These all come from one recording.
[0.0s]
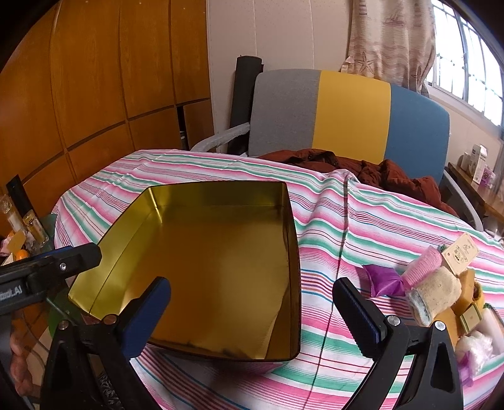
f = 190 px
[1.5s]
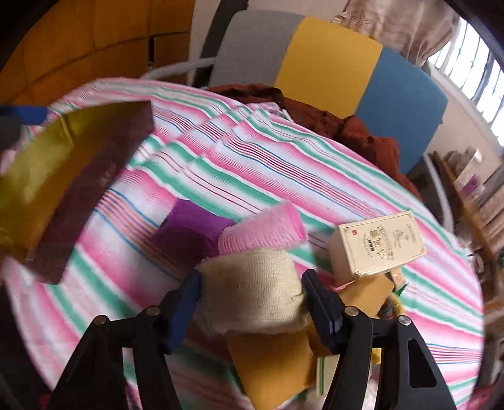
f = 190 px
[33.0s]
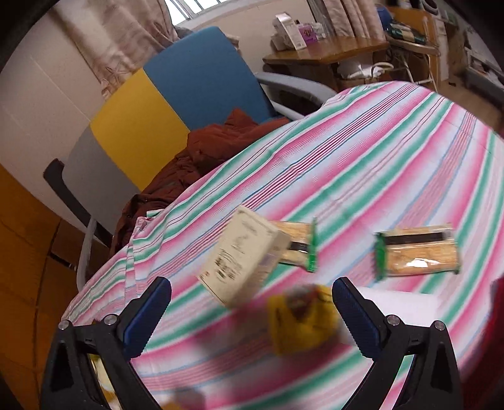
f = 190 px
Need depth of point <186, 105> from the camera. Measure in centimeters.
Approx. 68.5 centimetres.
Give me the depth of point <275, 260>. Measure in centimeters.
Approx. 20.7 centimetres.
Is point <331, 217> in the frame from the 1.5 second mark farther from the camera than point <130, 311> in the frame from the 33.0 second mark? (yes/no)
Yes.
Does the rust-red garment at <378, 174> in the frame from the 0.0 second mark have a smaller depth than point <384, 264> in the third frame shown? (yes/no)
No.
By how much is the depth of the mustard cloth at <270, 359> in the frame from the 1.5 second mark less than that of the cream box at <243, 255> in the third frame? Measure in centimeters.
8.1 centimetres.
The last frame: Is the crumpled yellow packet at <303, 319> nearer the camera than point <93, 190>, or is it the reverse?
The crumpled yellow packet at <303, 319>.
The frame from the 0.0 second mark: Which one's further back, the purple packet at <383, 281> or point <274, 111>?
Point <274, 111>.
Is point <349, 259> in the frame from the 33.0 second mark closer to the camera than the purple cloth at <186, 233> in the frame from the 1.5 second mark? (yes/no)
No.
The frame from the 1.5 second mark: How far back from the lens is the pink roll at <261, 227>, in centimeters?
Approx. 14.0 centimetres.
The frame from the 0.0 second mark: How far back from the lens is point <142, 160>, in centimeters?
Approx. 64.0 centimetres.
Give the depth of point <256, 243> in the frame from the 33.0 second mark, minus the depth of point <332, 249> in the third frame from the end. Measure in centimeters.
-8.9 centimetres.
